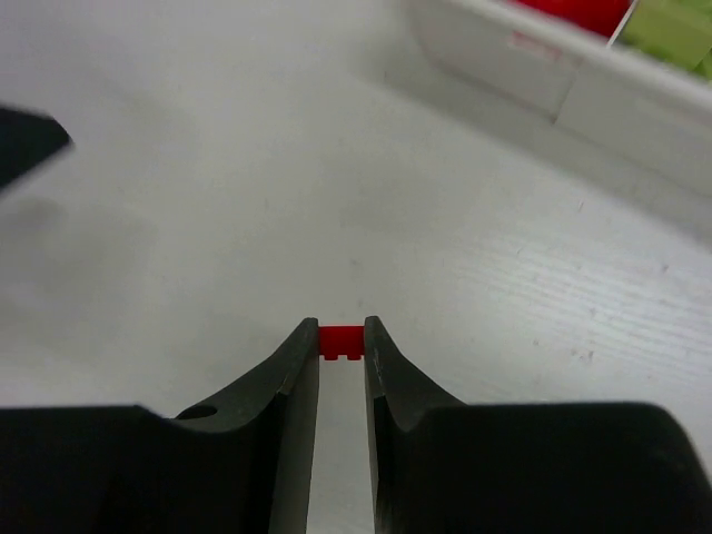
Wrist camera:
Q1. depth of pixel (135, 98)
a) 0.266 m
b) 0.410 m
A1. a) 0.266 m

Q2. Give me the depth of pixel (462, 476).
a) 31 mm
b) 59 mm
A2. a) 31 mm

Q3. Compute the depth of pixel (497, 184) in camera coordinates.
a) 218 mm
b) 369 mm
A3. a) 218 mm

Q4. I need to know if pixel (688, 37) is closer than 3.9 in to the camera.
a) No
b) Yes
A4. a) No

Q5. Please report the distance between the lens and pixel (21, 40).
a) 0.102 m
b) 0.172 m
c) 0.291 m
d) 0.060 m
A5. c) 0.291 m

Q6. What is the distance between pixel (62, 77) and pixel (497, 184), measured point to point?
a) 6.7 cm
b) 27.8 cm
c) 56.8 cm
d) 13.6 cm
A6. b) 27.8 cm

